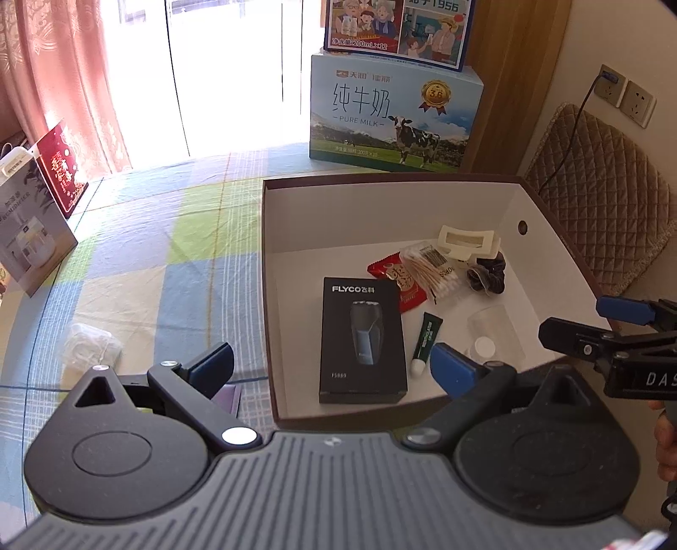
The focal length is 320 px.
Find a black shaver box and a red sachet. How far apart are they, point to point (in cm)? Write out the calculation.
Black shaver box: at (363, 363), depth ≈ 27.8 cm
Red sachet: at (389, 268), depth ≈ 36.9 cm
Gap across the image ≈ 9.5 cm
Depth gap = 36.9 - 27.8 = 9.1 cm
Straight-line distance = sqrt(gap across the image^2 + depth gap^2) = sqrt(9.5^2 + 9.1^2) = 13.2 cm
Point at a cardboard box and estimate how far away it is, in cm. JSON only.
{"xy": [391, 115], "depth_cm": 46.8}
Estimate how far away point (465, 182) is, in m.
0.36
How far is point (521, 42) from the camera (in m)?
0.49
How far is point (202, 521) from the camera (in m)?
0.04
